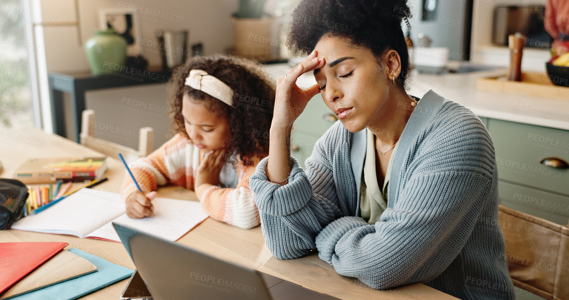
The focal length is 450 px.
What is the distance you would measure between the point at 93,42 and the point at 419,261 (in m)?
2.46

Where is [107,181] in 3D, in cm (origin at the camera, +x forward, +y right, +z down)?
(151, -59, 11)

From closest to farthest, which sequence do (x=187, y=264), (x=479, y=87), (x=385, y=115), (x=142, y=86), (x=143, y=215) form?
(x=187, y=264) < (x=385, y=115) < (x=143, y=215) < (x=479, y=87) < (x=142, y=86)

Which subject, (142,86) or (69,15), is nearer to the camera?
(69,15)

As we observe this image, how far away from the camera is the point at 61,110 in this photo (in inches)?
113

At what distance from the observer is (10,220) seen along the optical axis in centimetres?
116

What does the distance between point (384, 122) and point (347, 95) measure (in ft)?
0.48

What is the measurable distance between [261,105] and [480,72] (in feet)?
6.12

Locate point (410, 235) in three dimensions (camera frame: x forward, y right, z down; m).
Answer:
(0.83, 0.23, 0.16)

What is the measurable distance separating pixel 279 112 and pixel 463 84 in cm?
169

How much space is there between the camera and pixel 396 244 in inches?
32.9

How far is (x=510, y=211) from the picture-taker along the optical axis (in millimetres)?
1106

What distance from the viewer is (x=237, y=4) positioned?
145 inches

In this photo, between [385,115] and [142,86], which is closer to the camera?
[385,115]

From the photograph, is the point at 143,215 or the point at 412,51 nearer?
the point at 143,215

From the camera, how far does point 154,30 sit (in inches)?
126

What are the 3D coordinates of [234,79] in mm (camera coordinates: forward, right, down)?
(1415, -158, -221)

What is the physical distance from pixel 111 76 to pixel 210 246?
6.62 ft

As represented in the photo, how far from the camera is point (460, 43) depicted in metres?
3.29

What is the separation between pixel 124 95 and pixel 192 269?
285 cm

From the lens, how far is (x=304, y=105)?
111 centimetres

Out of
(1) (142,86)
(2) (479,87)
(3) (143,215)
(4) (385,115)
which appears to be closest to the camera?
(4) (385,115)

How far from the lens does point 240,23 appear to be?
3.49 metres
